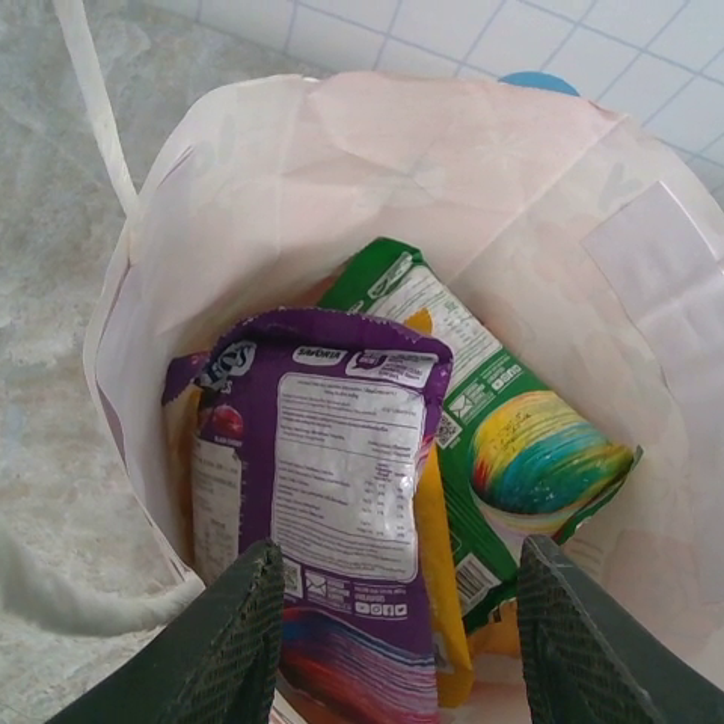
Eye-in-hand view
Does a band rising from the image's bottom edge touch the yellow packet at (x=453, y=662) before it touches the purple packet at (x=320, y=411)? -> yes
If the gripper were lined up over the purple packet at (x=320, y=411) but meant to reach the yellow packet at (x=453, y=662), which way should it shift in the image, left or right? -> right
Reading the image from its left edge, does the purple packet at (x=320, y=411) come later than the green packet at (x=527, y=468)? -> no
Coming at the green packet at (x=527, y=468) from the side nearest the gripper: is that from the left or right in the image? -> left
